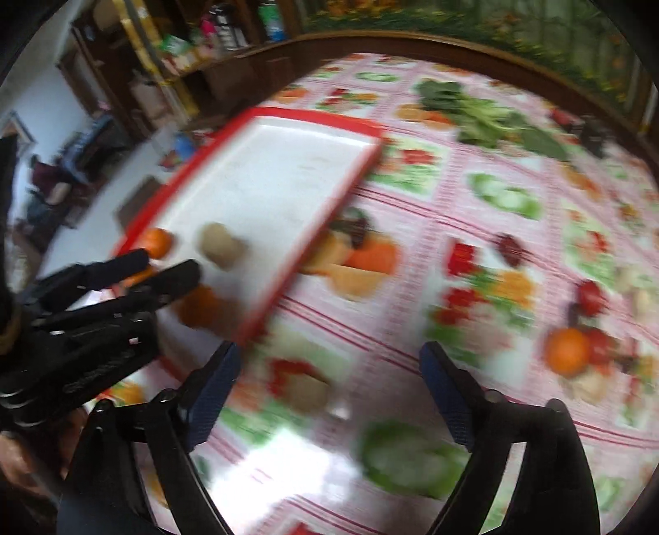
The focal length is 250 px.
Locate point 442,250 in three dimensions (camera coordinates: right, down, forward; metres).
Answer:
(0.091, -0.019, 0.185)

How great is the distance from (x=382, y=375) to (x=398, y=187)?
16.5cm

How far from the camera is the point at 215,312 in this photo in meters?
0.178

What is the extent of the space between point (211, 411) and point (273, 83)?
4.992 feet

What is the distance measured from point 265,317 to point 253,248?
6.9 cm

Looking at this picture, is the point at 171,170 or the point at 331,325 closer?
the point at 331,325

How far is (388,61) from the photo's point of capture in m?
0.391

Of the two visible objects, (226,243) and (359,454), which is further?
(226,243)

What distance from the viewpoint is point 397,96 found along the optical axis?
1.034 feet

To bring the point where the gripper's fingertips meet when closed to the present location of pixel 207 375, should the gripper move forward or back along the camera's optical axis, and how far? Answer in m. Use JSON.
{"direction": "back", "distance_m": 0.047}

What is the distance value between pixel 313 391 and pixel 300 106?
1.254ft

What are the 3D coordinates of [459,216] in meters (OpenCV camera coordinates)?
(0.115, -0.051, 0.196)

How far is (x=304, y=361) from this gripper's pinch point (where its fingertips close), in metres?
0.047

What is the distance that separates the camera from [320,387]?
0.156 meters

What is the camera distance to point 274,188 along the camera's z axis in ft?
0.798

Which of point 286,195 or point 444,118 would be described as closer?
point 286,195

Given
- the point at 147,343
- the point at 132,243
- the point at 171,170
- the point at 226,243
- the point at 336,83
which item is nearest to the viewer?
the point at 147,343

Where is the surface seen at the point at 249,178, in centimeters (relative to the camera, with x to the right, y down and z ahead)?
(-8.6, -10.7, 25.8)

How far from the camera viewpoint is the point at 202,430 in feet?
0.227

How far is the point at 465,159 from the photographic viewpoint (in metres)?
0.228

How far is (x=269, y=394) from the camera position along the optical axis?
15.9 cm

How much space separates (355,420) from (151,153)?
3.045m

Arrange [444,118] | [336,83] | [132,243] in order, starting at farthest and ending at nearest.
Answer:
1. [336,83]
2. [444,118]
3. [132,243]

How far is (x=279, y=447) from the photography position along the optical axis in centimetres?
14.0

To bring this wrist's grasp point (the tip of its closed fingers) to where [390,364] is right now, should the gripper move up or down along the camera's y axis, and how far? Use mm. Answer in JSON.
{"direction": "down", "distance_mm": 22}

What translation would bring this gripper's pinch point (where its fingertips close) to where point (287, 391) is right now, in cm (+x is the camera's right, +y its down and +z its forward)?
(-2.8, 4.3, 2.9)

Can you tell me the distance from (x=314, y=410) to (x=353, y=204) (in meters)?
0.171
